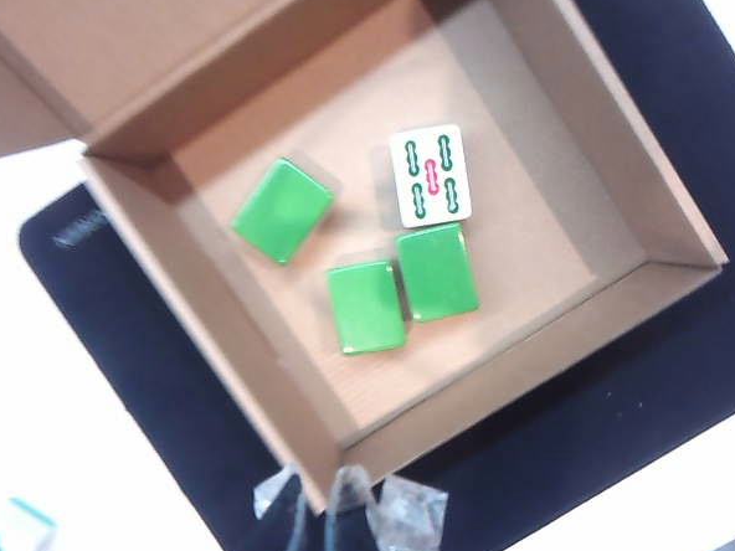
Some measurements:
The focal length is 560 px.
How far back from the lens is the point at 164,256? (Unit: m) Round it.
0.25 metres or so.
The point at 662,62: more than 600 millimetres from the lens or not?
No
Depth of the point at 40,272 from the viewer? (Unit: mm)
308 millimetres, roughly.
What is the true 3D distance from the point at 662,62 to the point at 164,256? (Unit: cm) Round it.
Roughly 26 centimetres in a straight line.
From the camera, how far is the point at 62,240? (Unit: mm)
Roughly 306 millimetres from the viewpoint.
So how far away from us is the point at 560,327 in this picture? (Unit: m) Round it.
The camera is 0.28 metres from the point at 560,327.
